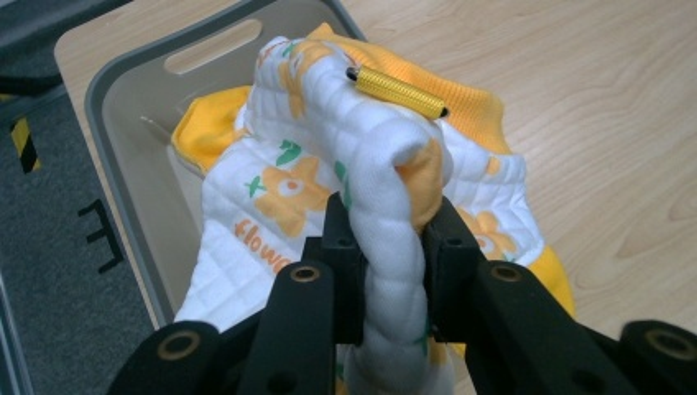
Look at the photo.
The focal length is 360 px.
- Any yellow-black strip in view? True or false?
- True
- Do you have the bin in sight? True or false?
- True
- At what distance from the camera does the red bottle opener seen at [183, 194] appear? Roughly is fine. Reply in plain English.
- The camera can't see the red bottle opener from here.
